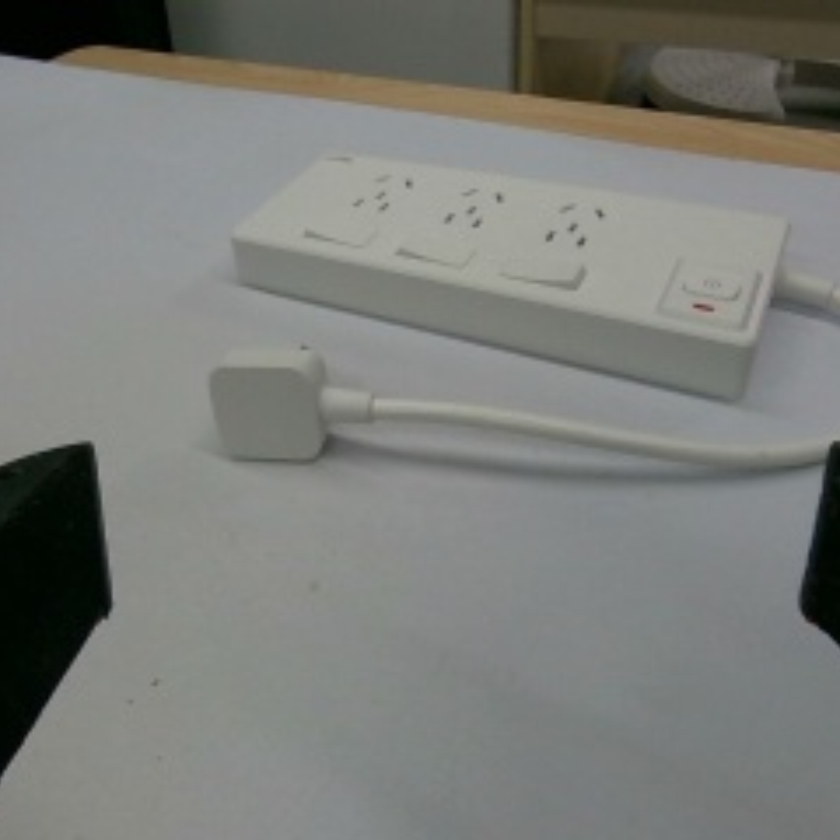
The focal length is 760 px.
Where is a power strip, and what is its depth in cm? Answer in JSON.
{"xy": [593, 278], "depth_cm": 27.7}
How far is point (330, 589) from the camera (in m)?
0.219
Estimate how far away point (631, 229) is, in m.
0.298
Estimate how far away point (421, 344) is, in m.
0.298
